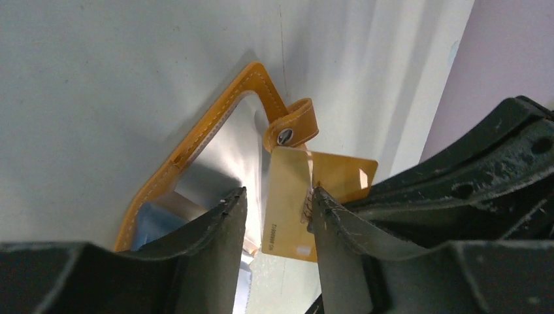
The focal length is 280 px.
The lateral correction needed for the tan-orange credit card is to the right.
